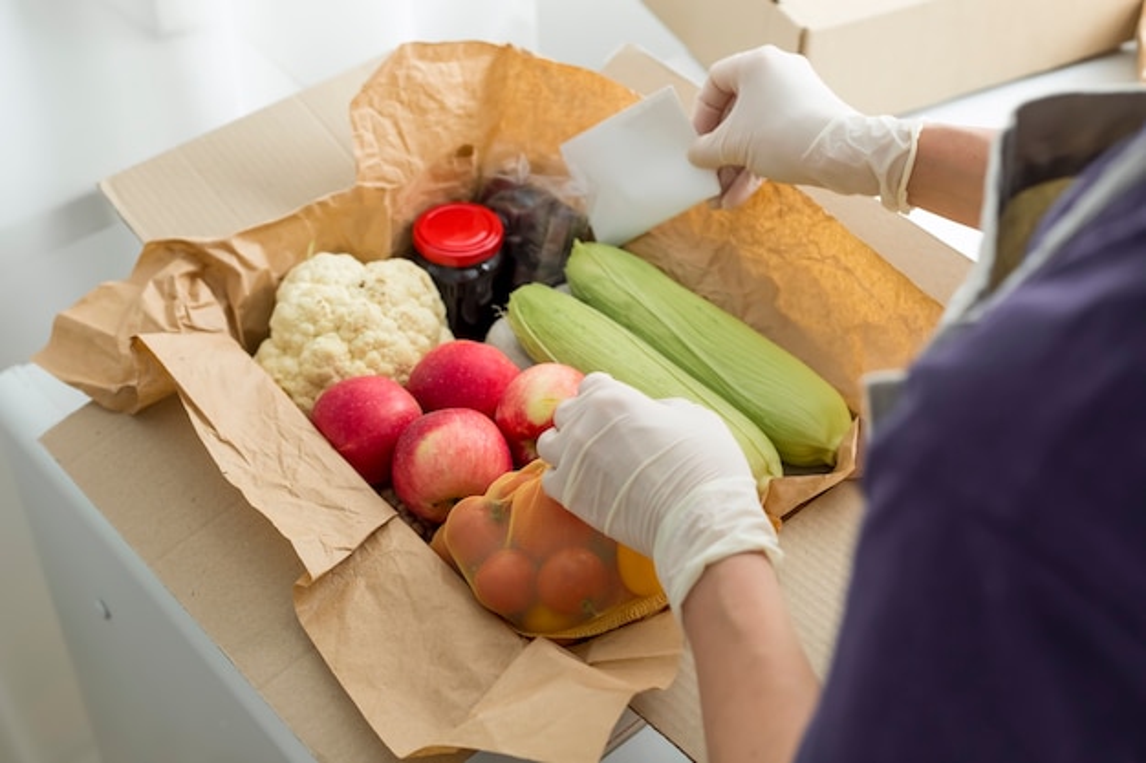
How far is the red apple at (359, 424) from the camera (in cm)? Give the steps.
Edge pixels: (316, 399), (391, 476)
True span ≈ 7.5 cm
Apparent span = √((391 - 316)² + (476 - 399)²) = 107 px
Focal length ≈ 1260 px
Distance = focal length · true span / apparent span = 1260 · 7.5 / 107 = 88.3 cm
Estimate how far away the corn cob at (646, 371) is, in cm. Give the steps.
Edge pixels: (506, 306), (781, 465)
True span ≈ 23.8 cm
Apparent span = √((781 - 506)² + (465 - 306)²) = 318 px
Distance = focal length · true span / apparent span = 1260 · 23.8 / 318 = 94.3 cm
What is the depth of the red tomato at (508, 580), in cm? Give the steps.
Edge pixels: (507, 548), (507, 618)
True span ≈ 4.3 cm
Apparent span = 618 - 548 = 70 px
Distance = focal length · true span / apparent span = 1260 · 4.3 / 70 = 77.4 cm
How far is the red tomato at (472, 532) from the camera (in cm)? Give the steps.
Edge pixels: (472, 496), (472, 576)
True span ≈ 5.0 cm
Apparent span = 576 - 496 = 80 px
Distance = focal length · true span / apparent span = 1260 · 5.0 / 80 = 78.8 cm
